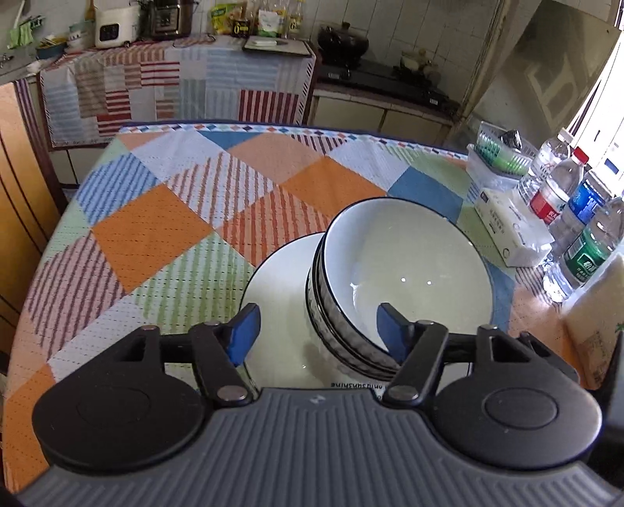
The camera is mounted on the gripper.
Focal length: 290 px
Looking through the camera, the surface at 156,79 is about 95.7 cm away.
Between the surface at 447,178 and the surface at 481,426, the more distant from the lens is the surface at 447,178.
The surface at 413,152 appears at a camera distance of 56.8 cm.
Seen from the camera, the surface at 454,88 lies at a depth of 130.3 cm.
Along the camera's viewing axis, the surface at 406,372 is 6.9 cm out.
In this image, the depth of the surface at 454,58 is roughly 128.3 cm.
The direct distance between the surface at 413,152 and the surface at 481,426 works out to 59.5 cm.
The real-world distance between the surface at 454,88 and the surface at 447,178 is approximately 116.0 cm.
